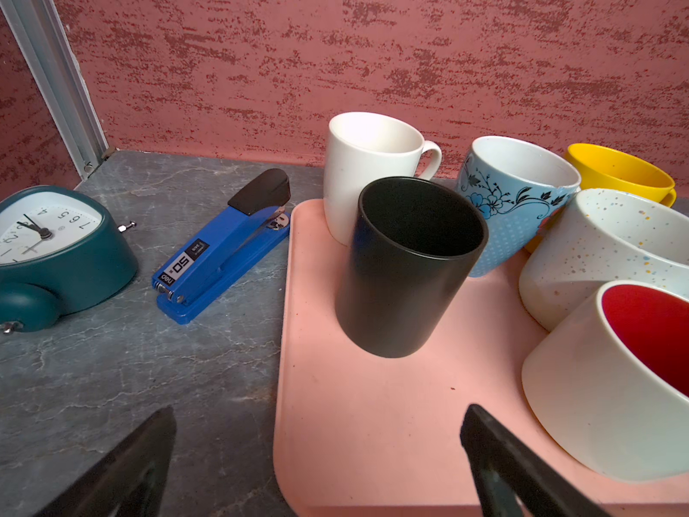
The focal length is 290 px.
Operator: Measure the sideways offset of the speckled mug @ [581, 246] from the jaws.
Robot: Right by 18.8 cm
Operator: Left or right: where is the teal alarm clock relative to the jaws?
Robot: Left
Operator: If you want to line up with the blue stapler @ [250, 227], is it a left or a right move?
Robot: Left
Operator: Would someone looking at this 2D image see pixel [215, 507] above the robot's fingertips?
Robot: No
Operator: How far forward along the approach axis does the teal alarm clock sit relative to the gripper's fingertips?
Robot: 10.5 cm
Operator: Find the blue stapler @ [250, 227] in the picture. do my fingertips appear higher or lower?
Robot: Lower
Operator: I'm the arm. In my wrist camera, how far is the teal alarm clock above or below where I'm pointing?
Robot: Up by 0.3 cm
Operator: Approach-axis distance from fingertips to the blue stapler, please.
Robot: 17.7 cm
